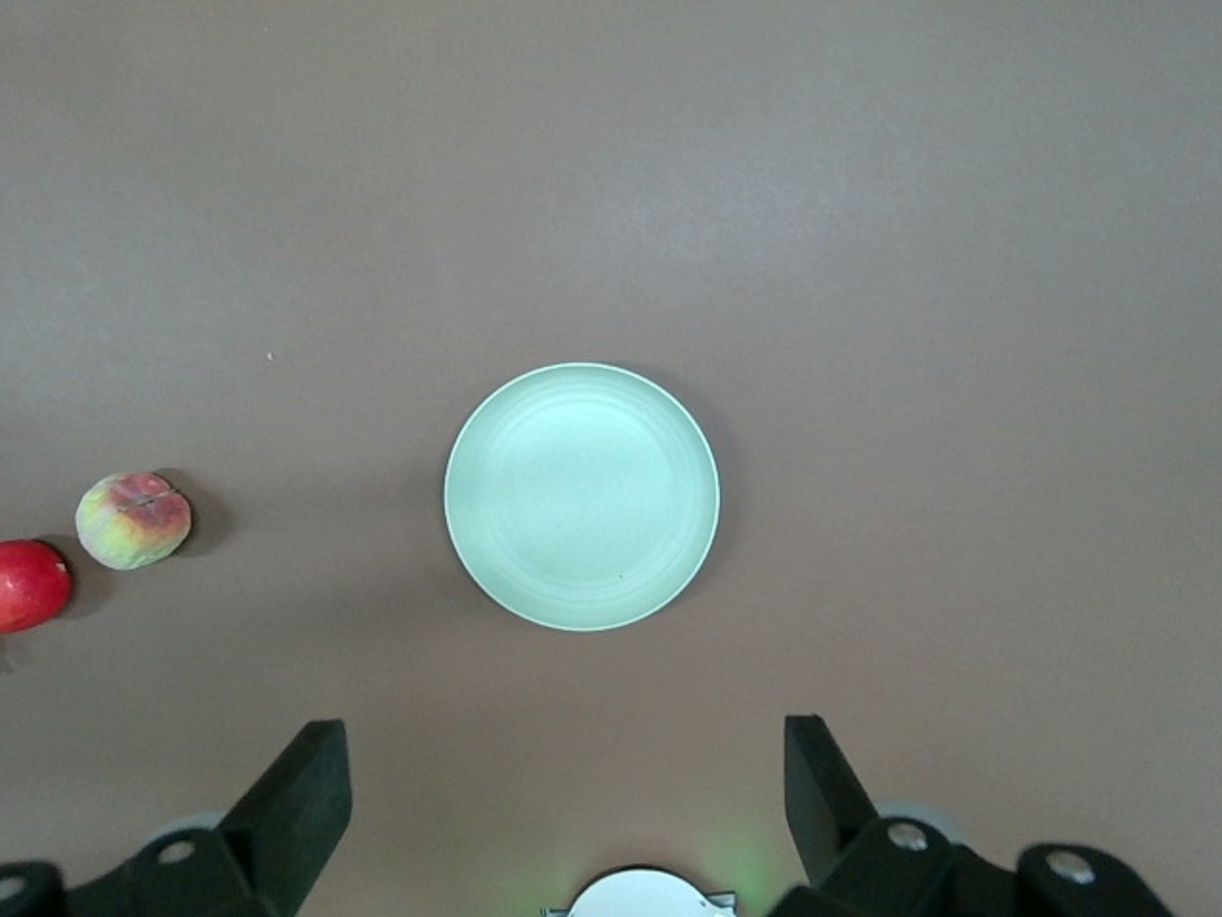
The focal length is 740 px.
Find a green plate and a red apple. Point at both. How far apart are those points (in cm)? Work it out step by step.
Green plate: pixel (583, 497), depth ≈ 62.0 cm
Red apple: pixel (35, 581), depth ≈ 59.5 cm
Offset across the image ≈ 45.0 cm
Depth offset = 62.0 − 59.5 = 2.5 cm
Total distance = √(offset across the image² + depth offset²) = √(45.0² + 2.5²) = 45.1 cm
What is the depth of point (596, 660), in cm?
65.7
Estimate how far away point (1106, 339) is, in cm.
59.7
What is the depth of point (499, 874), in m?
0.700
